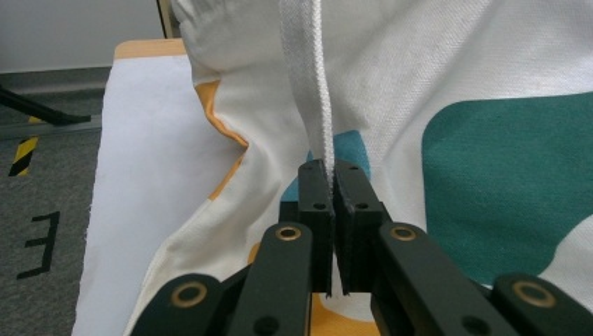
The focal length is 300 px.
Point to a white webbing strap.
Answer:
[308,77]

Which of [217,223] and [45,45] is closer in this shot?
[217,223]

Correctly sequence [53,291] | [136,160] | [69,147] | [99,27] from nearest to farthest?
[136,160] < [53,291] < [69,147] < [99,27]

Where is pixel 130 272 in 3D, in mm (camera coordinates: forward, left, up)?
(201, 111, -69)

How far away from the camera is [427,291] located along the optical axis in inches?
2.07

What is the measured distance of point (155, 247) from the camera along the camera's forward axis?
8.46 inches

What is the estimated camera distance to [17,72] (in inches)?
47.91

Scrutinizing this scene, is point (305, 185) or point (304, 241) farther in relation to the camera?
point (305, 185)

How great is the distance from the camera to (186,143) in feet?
0.952

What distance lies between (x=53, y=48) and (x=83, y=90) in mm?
183

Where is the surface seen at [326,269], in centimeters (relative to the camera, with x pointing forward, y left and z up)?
(8.4, -0.8, -2.8)

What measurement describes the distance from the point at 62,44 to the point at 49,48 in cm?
5.0

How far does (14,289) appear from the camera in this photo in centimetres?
76.3

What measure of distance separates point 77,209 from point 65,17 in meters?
0.766

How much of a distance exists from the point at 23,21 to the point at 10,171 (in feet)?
1.850

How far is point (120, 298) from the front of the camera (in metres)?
0.189

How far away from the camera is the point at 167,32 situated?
1.329m

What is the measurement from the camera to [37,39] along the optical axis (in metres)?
1.166
